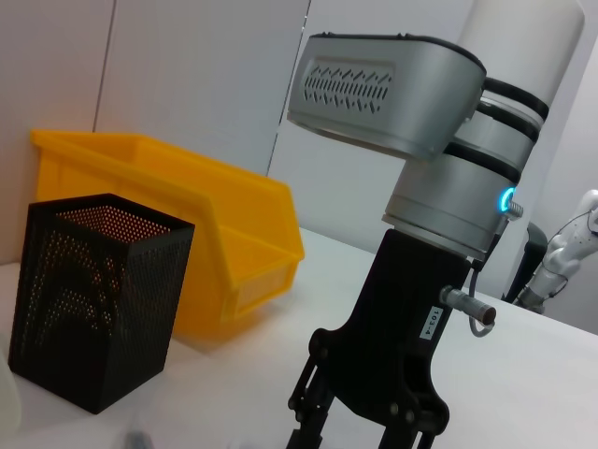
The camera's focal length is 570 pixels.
**How far does the camera sit from the point at 63,186? Tell me briefly.**
19.4 in from the camera.

**Taking depth into account, what's the distance between the point at 200,160 and the point at 63,186? Tell me briefly.**
Around 5.4 in.

**If you stretched a string from the point at 507,172 straight to the point at 377,388, how long would it be? Tell me briefly.**
They're about 4.5 in apart.

**Looking at this photo, what's the depth of the point at 280,325? Tell me briefly.**
Approximately 20.8 in.

**From where this photo was taken, how far away is the point at 596,75? Tell me briefly.**
Its depth is about 87.6 in.

**How much further from the camera does the point at 473,397 appear to be than the point at 377,388? Tell me briefly.**
9.1 in behind.

**Which is the closer of the two, the point at 507,172 or the point at 200,160? Tell me briefly.**
the point at 507,172

